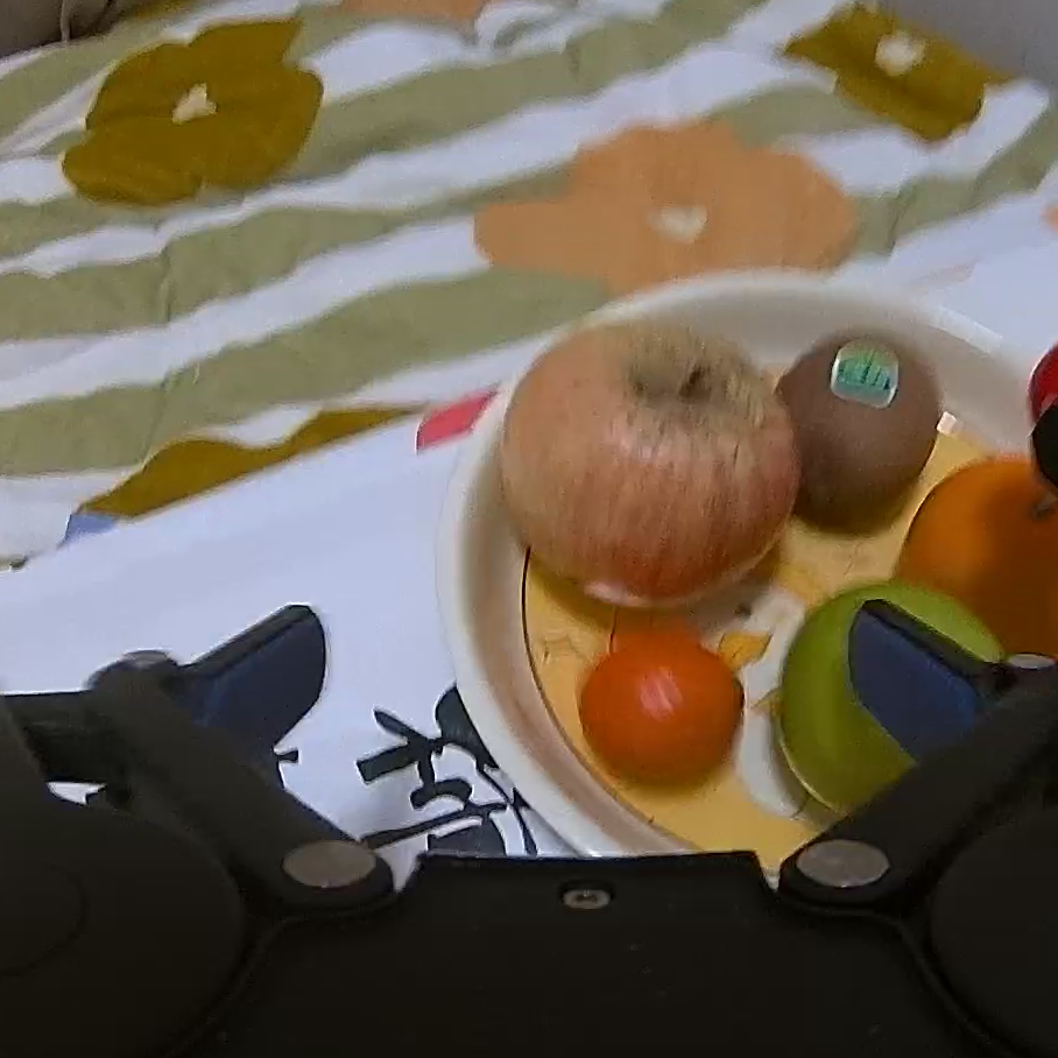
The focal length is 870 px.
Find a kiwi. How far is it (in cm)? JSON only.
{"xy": [863, 404], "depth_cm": 22.6}
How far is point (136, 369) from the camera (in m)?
0.556
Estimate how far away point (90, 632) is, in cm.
22.5
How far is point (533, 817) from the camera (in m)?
0.196
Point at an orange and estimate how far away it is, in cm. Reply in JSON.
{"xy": [1031, 563], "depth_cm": 18.8}
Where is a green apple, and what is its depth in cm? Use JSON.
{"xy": [837, 752], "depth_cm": 16.2}
